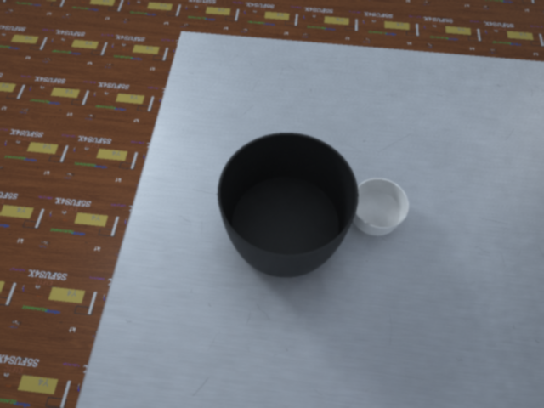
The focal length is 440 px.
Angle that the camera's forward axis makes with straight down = 26 deg
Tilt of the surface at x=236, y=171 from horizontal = 88 deg
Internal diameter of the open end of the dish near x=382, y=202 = 5.0 cm
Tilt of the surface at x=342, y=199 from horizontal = 85 deg
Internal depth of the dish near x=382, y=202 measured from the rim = 1.9 cm
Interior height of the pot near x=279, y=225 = 6.7 cm
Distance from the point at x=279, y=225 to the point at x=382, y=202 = 10.4 cm
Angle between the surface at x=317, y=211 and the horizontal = 0 deg
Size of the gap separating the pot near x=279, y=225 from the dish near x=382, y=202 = 0.7 cm
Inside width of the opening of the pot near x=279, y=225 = 11.2 cm
